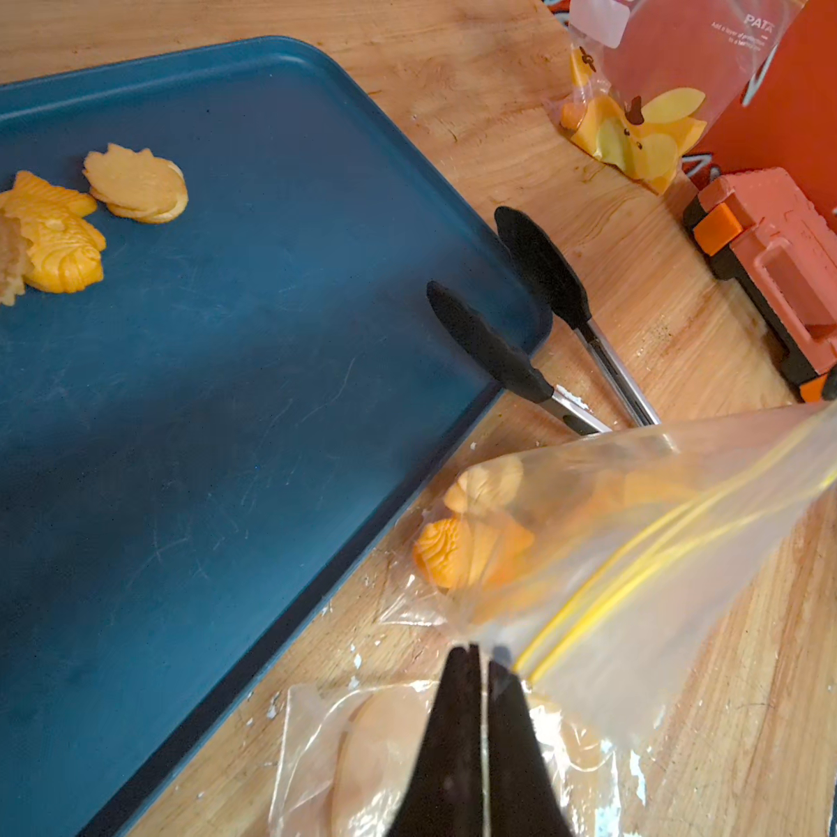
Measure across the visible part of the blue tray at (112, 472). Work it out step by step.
Real size ≈ 34.4 cm
Edges: (179, 53), (179, 764)
Size in the image = 764 − 53 = 711 px
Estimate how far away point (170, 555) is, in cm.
19.0
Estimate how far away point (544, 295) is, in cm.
34.1
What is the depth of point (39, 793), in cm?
15.1
